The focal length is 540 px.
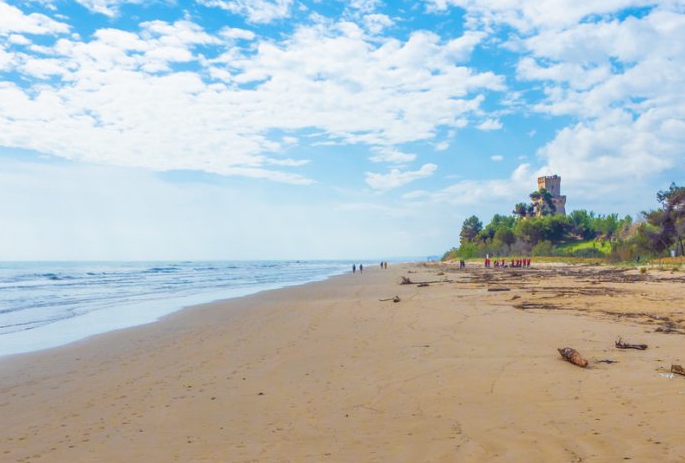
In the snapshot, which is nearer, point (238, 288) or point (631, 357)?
point (631, 357)

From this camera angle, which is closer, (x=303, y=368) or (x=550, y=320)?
(x=303, y=368)

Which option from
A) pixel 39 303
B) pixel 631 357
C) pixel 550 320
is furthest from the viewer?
pixel 39 303

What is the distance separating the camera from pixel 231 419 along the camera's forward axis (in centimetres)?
682

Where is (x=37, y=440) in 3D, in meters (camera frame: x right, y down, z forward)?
(-3.35, 2.32, 6.49)

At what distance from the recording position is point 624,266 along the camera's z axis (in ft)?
169

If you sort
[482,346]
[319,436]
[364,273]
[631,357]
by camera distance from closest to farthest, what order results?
[319,436], [631,357], [482,346], [364,273]

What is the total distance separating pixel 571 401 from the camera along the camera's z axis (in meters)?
6.62

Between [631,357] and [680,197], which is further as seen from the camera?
[680,197]

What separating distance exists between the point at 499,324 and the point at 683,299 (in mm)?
10101

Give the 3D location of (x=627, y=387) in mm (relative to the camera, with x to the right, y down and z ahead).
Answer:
(3876, 2125, 7054)

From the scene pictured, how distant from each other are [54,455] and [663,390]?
717 cm

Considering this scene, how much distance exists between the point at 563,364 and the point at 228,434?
5504mm

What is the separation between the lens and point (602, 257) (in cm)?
7377

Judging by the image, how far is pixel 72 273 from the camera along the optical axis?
7128 centimetres

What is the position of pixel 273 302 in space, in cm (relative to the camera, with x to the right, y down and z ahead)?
(-317, 337, 2631)

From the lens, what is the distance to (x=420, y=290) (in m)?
31.3

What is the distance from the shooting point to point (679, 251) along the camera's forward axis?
5471 cm

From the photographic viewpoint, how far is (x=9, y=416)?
25.1ft

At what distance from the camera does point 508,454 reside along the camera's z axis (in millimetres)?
5025

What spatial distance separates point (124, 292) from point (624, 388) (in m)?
34.1

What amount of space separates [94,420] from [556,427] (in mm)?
5573

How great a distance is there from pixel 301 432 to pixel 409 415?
132cm
